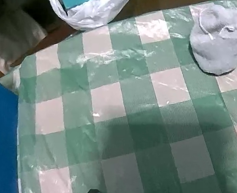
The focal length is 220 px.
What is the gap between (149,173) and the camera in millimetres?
164

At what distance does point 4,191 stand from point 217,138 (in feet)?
0.634

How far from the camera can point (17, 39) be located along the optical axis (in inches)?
25.87

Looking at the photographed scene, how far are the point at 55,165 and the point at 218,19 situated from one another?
187 millimetres

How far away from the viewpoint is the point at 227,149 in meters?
0.158

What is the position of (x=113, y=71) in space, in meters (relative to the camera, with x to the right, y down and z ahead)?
(-0.006, -0.025, 0.213)

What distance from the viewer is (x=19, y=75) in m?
0.236

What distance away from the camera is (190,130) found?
173mm

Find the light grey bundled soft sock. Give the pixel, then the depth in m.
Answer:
(222, 37), 0.160 m

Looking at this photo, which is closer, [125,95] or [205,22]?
[205,22]

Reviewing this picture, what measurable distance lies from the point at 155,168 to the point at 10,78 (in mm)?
202

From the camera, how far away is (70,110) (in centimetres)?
20.3

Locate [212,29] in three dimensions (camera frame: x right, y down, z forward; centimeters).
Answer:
(7.6, -6.0, 16.6)

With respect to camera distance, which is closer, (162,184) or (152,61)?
(162,184)

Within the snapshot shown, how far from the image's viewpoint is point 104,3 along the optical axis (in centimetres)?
37.5

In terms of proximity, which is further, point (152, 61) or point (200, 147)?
point (152, 61)

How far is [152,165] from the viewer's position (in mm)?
167

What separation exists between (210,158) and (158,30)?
0.447 ft
